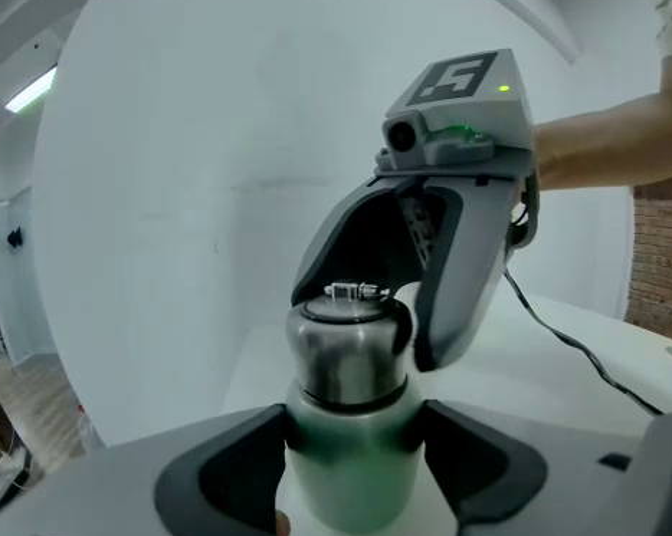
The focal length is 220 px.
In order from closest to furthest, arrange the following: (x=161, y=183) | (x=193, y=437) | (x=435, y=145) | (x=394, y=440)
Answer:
(x=193, y=437)
(x=394, y=440)
(x=435, y=145)
(x=161, y=183)

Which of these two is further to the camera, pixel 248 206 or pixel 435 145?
pixel 248 206

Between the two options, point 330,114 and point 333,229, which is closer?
point 333,229

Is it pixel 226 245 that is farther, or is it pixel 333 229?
pixel 226 245

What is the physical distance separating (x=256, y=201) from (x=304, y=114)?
0.205 m

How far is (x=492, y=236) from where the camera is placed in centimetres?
7.2

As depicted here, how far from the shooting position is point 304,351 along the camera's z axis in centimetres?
8.3

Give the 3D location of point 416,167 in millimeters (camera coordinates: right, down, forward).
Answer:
(49, -64, 126)

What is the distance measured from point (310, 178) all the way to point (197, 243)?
0.252 m

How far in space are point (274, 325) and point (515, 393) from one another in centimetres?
44.4

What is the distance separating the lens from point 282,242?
427 mm

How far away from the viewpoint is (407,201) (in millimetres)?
132

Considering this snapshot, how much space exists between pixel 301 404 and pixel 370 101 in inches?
22.04

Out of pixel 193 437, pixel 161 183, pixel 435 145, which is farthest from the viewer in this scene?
pixel 161 183

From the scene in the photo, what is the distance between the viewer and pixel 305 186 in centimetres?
42.5

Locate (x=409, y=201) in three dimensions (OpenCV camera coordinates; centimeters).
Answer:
(4.6, -4.3, 13.2)

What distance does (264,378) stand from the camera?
282mm

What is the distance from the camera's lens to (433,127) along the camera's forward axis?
11.2cm

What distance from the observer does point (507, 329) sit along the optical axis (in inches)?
14.77

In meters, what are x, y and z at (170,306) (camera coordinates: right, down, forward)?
(-0.342, 0.070, 0.386)

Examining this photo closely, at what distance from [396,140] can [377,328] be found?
11.4cm

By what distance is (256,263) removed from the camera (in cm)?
42.0

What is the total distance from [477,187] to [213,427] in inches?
6.22
